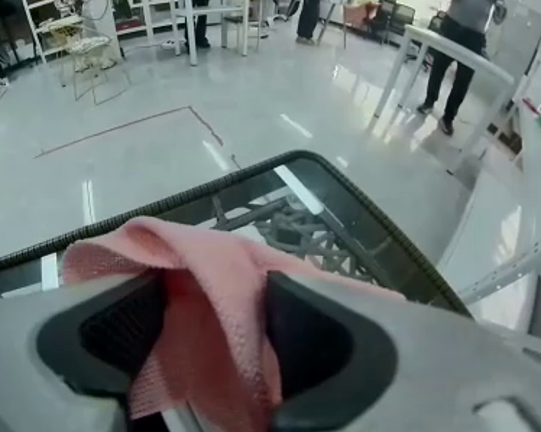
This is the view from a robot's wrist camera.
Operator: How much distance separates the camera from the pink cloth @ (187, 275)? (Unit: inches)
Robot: Its depth is about 3.7 inches.
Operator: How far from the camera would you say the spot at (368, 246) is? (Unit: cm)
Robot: Somewhere near 26.8 centimeters.
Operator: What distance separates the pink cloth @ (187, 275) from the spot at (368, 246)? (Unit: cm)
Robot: It's about 23.2 centimeters.
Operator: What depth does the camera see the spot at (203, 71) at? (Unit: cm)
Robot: The camera is 182.8 centimeters from the spot at (203, 71).
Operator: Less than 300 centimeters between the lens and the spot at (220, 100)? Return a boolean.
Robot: True
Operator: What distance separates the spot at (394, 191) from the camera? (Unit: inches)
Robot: Roughly 51.4 inches from the viewpoint.
